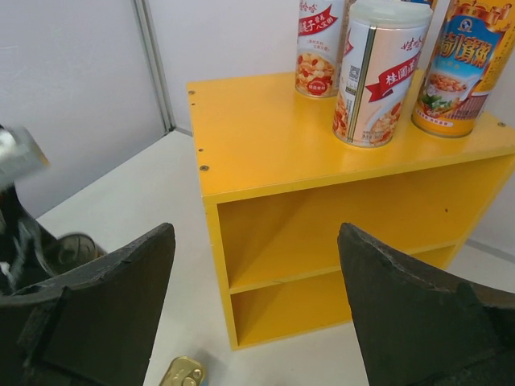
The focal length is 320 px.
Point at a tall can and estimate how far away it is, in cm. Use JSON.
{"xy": [387, 31], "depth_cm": 24.7}
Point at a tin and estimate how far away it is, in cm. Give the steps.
Pixel: (185, 371)
Edge pixels: (167, 371), (205, 371)
Apparent size = 205 - 167 = 38 px
Physical size ~ 5.5 cm
Distance = focal length * physical size / apparent size = 320 * 5.5 / 38 = 46.3 cm
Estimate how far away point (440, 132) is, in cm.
33.1
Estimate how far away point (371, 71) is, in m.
0.27
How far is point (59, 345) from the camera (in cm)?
6.4
